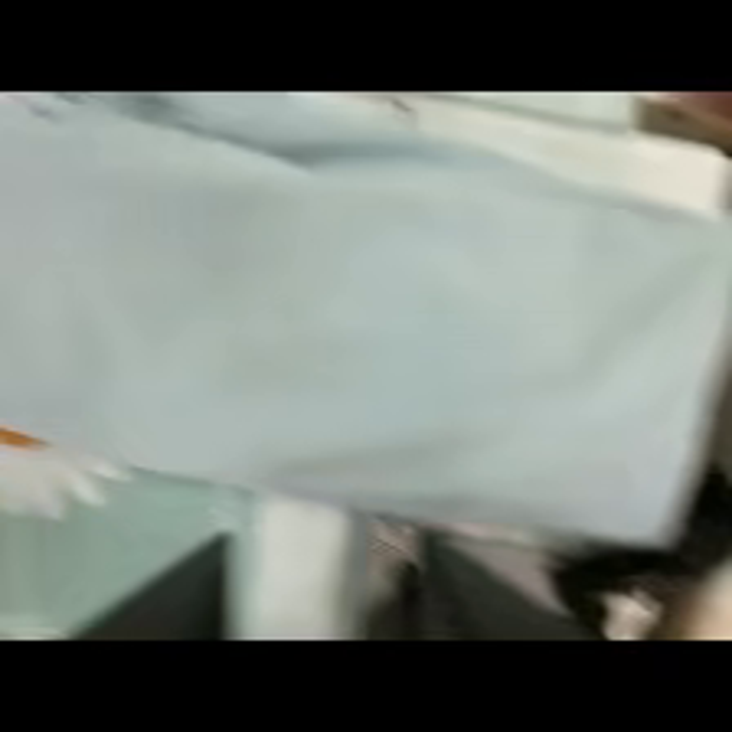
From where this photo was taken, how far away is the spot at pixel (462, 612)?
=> about 6.2 in
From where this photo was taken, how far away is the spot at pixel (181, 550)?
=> about 18.6 in
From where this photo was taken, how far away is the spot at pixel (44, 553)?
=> about 18.7 in
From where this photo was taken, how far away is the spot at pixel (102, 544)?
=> about 18.6 in
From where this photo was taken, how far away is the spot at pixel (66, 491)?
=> about 18.3 in
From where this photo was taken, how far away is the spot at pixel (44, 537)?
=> about 18.6 in
